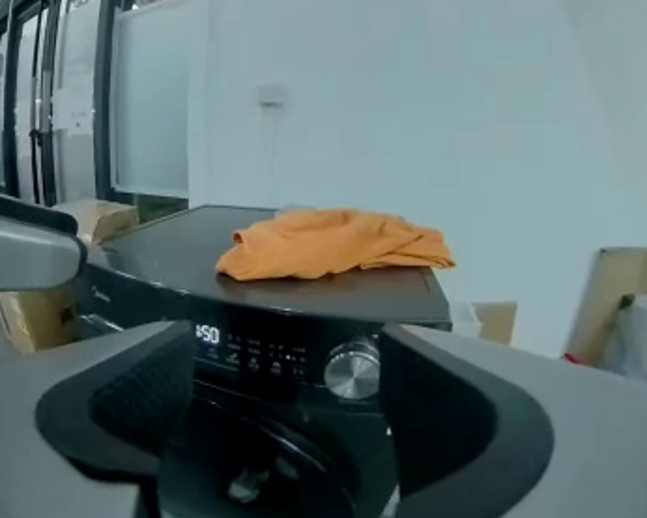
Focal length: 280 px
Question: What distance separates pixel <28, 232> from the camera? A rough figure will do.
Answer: about 8 centimetres

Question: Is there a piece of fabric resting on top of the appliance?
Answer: Yes, there is.

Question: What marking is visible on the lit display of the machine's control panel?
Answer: The digits 50

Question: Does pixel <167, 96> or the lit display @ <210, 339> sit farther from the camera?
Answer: pixel <167, 96>

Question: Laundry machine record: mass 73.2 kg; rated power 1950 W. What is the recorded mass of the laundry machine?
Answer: The recorded mass of the laundry machine is 73.2 kg.

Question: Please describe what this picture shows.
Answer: The picture shows a gripper's two jaws in front of a dark front-loading laundry machine with a folded orange cloth on top, in a room with pale walls and cardboard boxes.

